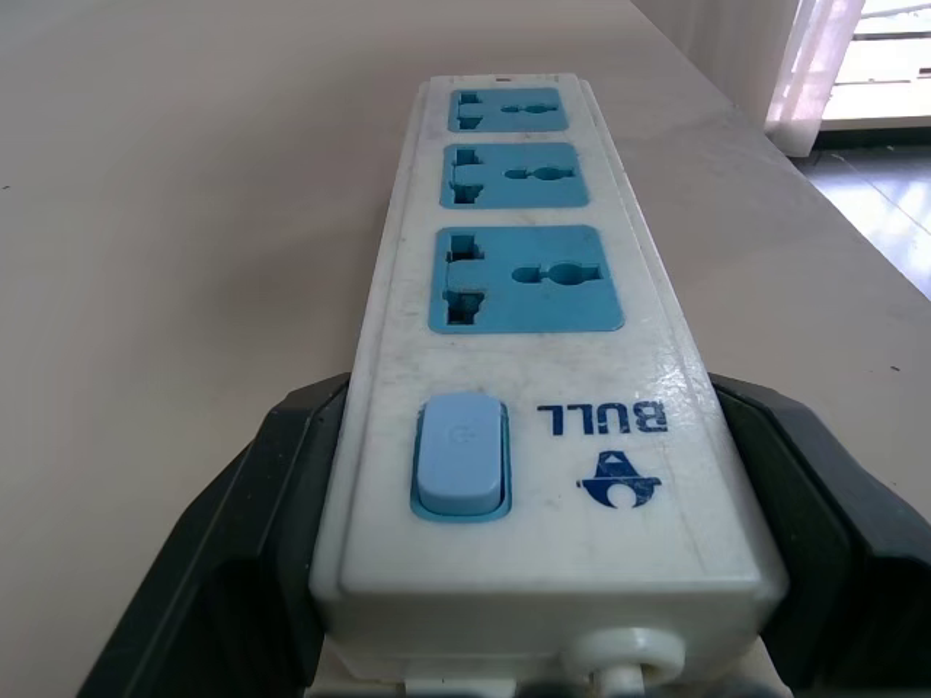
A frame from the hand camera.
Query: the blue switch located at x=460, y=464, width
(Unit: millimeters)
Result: 11 mm
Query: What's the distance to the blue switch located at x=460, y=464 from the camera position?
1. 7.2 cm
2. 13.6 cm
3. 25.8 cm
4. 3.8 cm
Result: 1
